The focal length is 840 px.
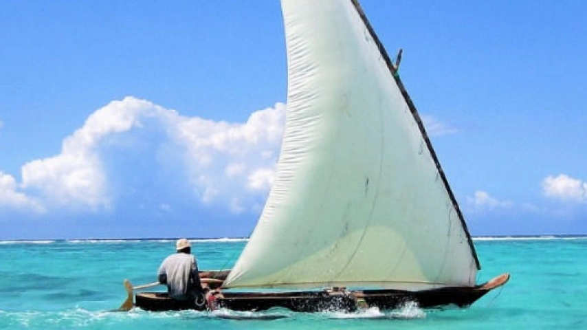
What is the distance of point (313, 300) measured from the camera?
16234mm

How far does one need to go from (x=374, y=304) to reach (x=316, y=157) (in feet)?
11.1

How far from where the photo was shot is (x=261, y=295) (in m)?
16.6

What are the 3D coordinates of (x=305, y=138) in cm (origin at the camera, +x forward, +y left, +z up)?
(1523, -22, 48)

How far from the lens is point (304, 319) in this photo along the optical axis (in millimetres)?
16156

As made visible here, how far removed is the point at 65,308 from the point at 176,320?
8.33m

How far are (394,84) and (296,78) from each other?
1801 mm

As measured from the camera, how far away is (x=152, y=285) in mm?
16156

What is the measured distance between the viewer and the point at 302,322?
52.5 ft

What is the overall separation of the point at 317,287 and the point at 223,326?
1.95 meters

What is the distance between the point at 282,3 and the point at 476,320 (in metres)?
7.90

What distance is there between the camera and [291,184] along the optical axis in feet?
50.0

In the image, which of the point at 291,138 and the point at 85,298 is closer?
the point at 291,138

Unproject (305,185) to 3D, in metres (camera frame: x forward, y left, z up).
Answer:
(15.23, -0.22, -0.37)

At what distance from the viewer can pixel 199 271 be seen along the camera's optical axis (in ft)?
60.4

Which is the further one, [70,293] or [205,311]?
[70,293]

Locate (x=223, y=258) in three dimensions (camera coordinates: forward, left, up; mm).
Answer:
(65500, 5462, -7221)

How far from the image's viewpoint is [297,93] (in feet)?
50.2

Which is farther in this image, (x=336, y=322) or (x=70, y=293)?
(x=70, y=293)

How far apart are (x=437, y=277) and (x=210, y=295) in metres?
4.46

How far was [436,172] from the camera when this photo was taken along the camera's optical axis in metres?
15.8
